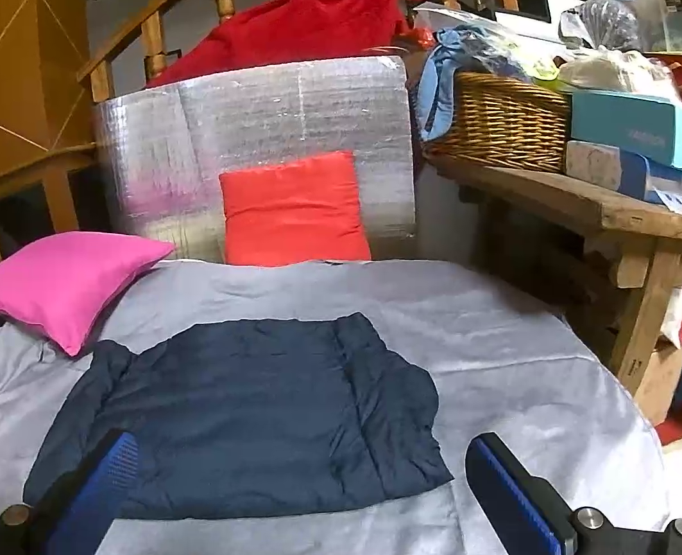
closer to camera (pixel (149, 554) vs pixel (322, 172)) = pixel (149, 554)
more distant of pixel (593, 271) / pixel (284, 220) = pixel (284, 220)
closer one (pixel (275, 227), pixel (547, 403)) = pixel (547, 403)
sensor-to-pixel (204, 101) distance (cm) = 107.0
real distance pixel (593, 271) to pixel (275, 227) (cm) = 83.3
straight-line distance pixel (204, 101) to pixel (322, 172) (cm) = 43.0
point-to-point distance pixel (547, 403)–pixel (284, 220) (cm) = 82.5
